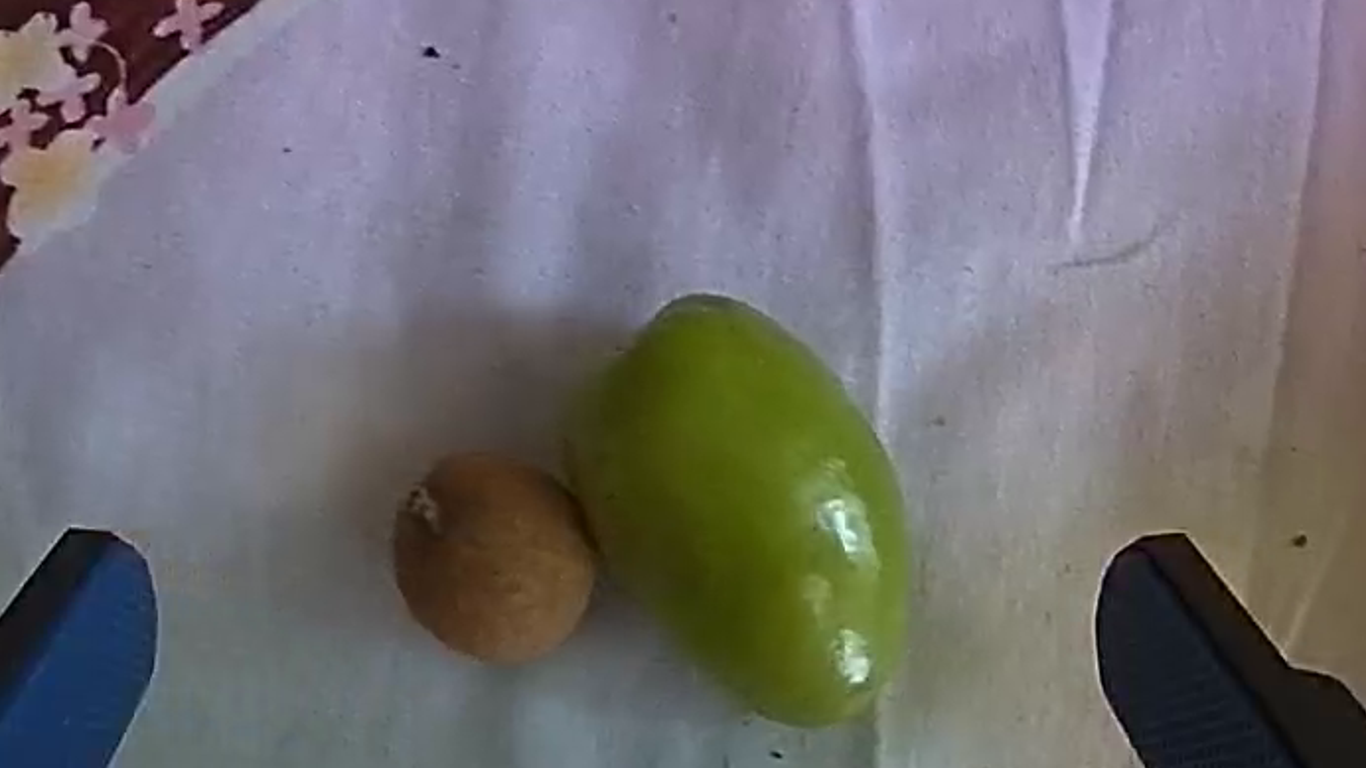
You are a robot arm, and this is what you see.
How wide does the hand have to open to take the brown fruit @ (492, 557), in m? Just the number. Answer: 0.025
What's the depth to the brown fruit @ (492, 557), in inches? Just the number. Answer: 5.4
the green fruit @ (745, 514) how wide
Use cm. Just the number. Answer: 3.4
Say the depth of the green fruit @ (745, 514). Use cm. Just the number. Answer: 13.0
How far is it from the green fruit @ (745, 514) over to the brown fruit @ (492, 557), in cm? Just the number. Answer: 3.0
